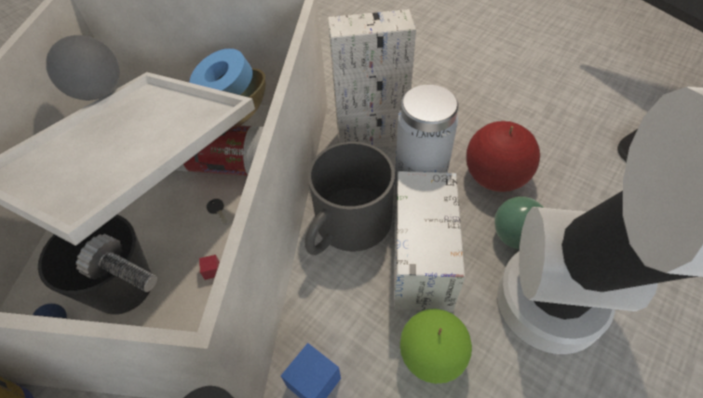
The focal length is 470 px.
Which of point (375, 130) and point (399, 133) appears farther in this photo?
point (375, 130)

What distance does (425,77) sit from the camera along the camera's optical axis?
2.263ft

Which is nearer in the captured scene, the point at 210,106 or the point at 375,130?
the point at 210,106

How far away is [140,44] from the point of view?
0.604 metres

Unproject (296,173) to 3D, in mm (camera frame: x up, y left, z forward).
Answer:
(27, 58, 500)

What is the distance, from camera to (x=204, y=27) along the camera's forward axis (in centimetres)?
57.0

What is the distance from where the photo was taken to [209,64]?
55.5 cm

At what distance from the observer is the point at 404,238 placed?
17.31 inches

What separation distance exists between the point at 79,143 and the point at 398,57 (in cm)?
33.0

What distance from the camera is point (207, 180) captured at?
0.586m

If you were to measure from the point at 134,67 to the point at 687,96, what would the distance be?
0.634m

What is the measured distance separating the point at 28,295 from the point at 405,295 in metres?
0.394

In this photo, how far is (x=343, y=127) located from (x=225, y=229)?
7.22 inches

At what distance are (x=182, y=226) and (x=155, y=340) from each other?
267 millimetres

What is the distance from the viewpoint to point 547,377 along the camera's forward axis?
43.6 cm

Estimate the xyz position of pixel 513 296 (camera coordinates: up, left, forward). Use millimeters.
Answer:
(-94, -155, 447)

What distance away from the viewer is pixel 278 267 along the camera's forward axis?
1.497 feet

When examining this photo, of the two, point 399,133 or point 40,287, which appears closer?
point 399,133

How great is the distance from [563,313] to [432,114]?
21.9 cm

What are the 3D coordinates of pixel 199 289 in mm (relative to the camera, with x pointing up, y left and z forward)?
(-95, 159, 500)

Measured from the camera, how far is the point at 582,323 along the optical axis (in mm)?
429
